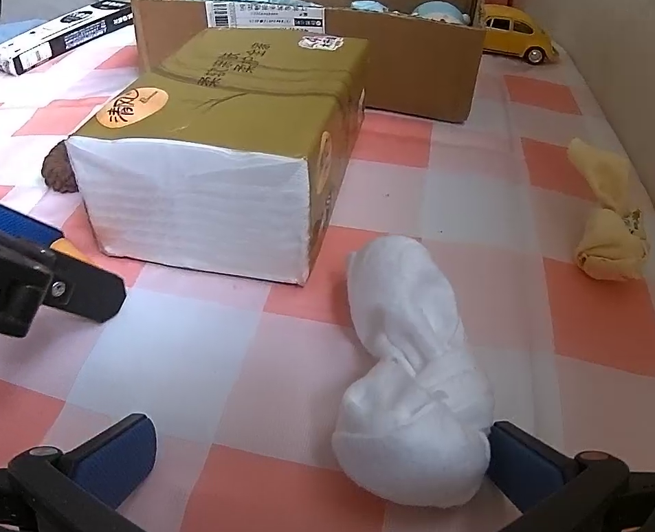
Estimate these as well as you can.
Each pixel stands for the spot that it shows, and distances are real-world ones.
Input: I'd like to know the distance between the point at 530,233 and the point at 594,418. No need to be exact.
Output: About 10 cm, straight-line.
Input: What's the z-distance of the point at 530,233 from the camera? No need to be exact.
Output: Roughly 23 cm from the viewpoint.
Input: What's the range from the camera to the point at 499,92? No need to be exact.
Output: Depth: 35 cm.
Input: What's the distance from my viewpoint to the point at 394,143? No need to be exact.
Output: Somewhere near 28 cm.
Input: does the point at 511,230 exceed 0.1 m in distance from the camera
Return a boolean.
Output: True
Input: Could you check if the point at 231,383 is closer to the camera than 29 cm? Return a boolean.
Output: True
